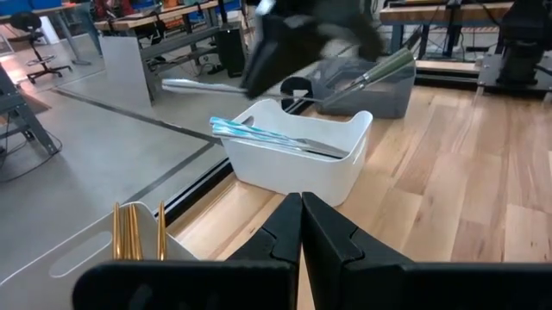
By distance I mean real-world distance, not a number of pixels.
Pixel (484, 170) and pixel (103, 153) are 2.7 m apart.
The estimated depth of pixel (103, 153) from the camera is 2.4 m.
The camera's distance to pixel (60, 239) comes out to 1.6 m.
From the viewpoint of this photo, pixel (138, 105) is 3.2 m away.
